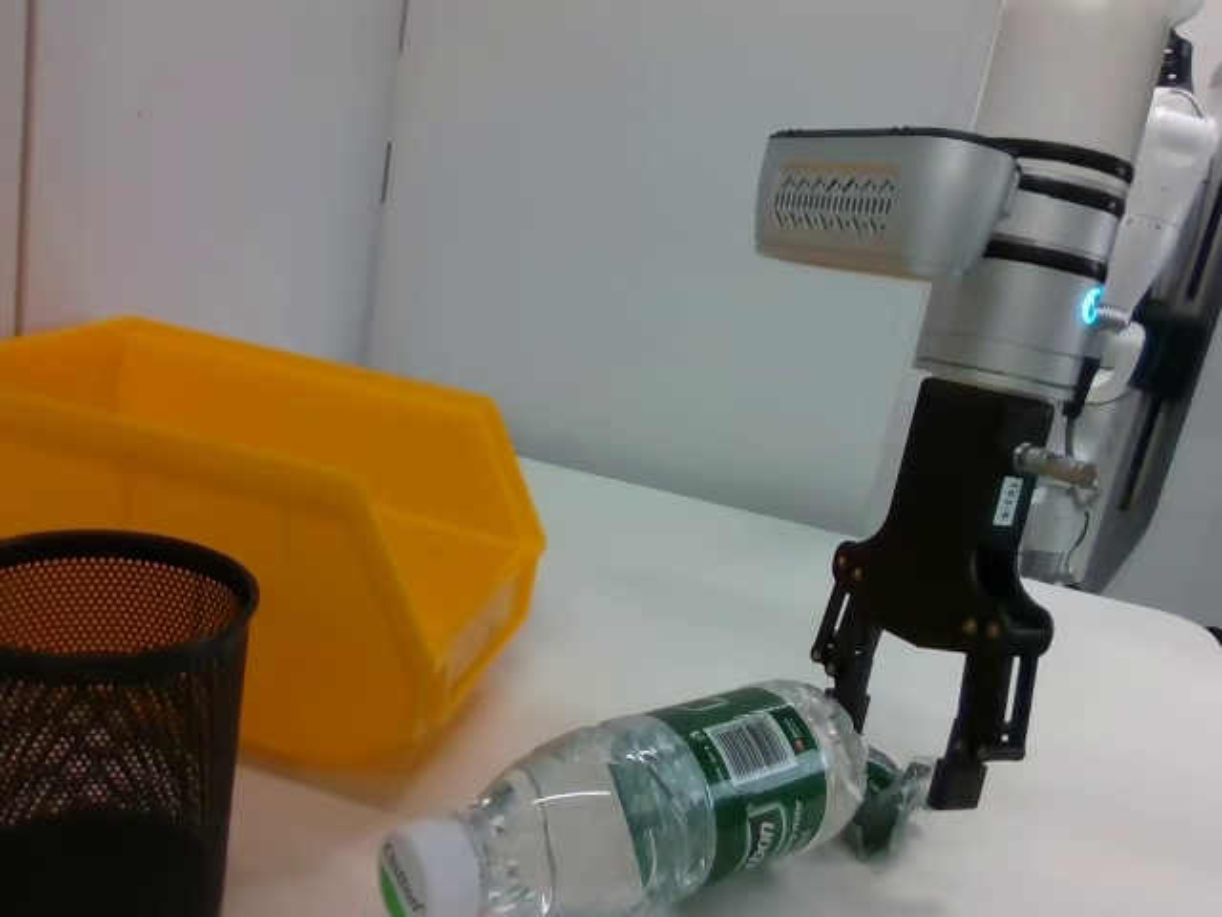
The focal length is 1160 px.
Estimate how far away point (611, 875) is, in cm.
35.2
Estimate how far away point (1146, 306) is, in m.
1.895
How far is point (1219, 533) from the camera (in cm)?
193.9
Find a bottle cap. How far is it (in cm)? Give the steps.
Pixel: (426, 860)
Edges: (380, 867), (478, 867)
Apparent size = 478 − 380 = 98 px
Physical size ≈ 2.9 cm
Distance = focal length × physical size / apparent size = 1160 × 2.9 / 98 = 34.3 cm
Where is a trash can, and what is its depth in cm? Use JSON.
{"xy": [121, 621], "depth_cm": 35.6}
